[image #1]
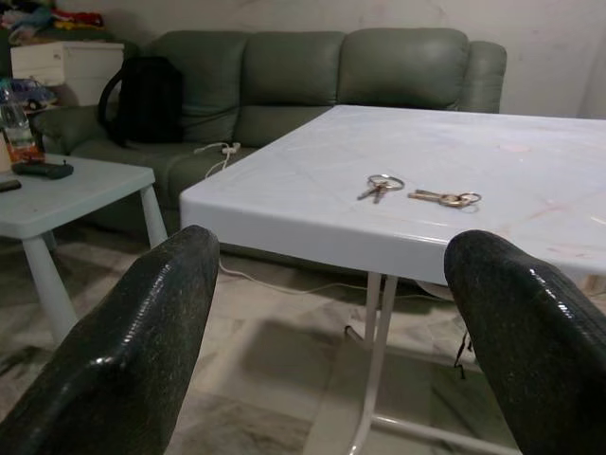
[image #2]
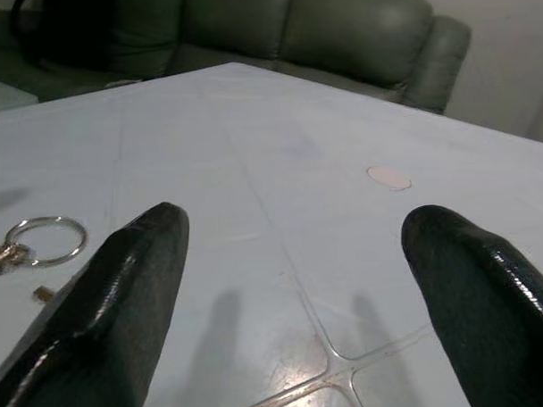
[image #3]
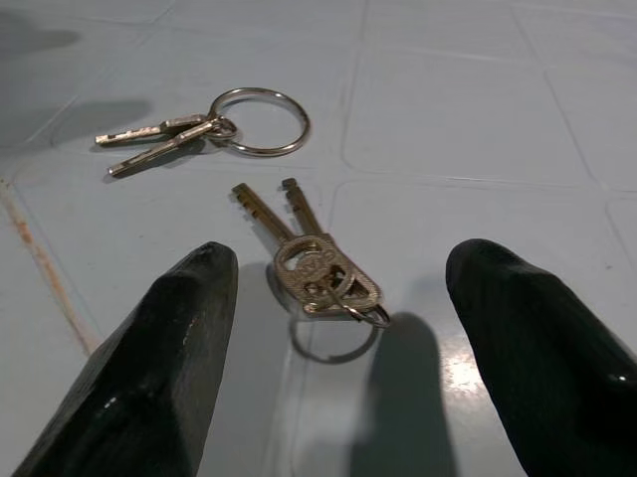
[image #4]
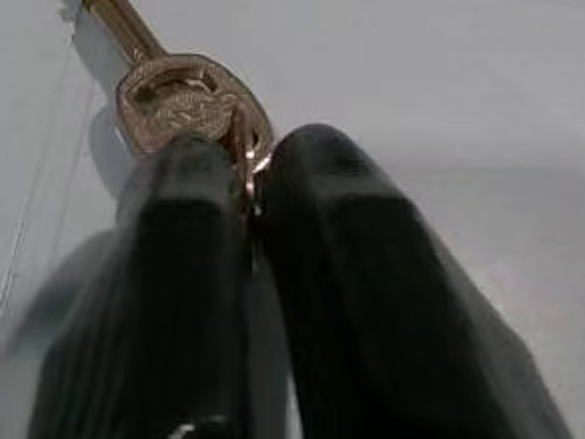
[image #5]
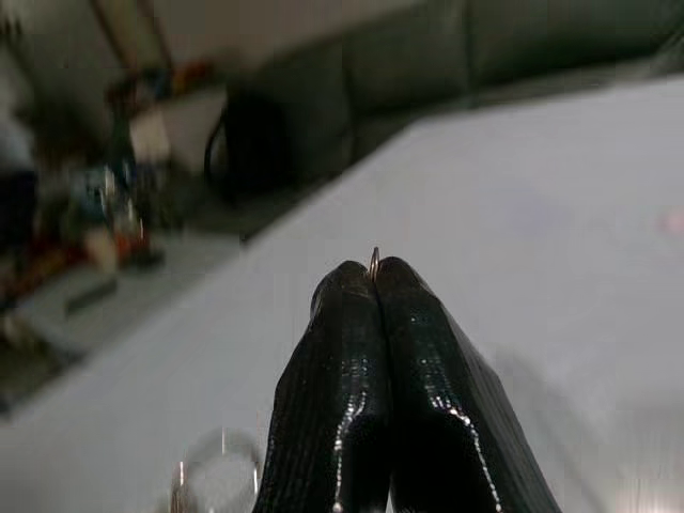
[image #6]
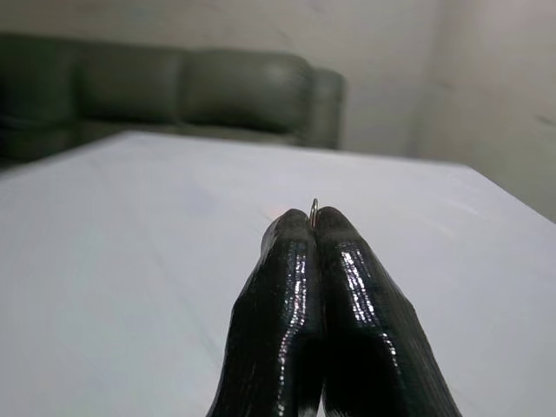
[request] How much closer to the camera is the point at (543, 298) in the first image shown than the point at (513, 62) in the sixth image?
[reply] 78.7 centimeters
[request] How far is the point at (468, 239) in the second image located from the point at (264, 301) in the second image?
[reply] 15.1 centimeters
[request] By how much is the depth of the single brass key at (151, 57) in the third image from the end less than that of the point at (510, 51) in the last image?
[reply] 75.3 centimeters
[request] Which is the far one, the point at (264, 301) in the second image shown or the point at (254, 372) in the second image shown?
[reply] the point at (264, 301) in the second image shown
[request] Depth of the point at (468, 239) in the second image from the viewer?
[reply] 7.4 centimeters
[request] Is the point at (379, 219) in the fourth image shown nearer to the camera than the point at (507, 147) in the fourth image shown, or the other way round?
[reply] the point at (379, 219) in the fourth image shown
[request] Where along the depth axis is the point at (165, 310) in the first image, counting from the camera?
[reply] 6.6 centimeters
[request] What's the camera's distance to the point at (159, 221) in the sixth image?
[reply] 38.1 centimeters
